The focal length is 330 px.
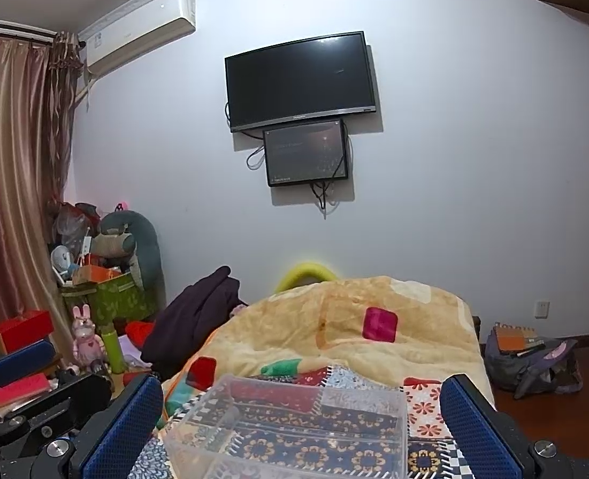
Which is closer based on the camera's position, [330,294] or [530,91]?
[330,294]

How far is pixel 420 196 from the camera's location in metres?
1.50

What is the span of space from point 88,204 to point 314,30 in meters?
1.69

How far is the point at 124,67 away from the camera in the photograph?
1812 mm

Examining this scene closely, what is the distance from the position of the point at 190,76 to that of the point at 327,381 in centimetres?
180.4

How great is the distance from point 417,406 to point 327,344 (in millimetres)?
295

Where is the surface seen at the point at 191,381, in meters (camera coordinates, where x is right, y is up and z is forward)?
(-0.261, -0.346, 0.742)

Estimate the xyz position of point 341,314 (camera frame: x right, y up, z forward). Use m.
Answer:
(0.118, -0.189, 0.814)

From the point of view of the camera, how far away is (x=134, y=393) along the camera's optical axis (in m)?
0.09

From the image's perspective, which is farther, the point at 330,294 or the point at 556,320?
the point at 556,320

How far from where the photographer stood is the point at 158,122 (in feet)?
5.88

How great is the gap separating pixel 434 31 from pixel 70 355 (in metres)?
2.65

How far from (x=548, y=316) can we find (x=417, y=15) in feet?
5.70

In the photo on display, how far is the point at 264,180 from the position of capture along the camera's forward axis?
66.40 inches

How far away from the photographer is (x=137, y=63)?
5.853 ft

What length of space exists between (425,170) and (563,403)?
126.4 cm

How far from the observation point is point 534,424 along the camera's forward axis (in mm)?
894

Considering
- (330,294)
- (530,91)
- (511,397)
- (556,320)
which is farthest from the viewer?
(556,320)

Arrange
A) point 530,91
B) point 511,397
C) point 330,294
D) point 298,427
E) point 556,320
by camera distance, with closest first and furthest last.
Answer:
point 298,427 < point 330,294 < point 511,397 < point 530,91 < point 556,320

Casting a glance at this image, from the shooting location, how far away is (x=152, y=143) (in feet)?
5.97

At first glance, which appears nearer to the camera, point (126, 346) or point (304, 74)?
point (126, 346)

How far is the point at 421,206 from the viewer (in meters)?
1.50

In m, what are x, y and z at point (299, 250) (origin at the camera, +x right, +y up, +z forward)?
(0.024, -0.054, 1.694)
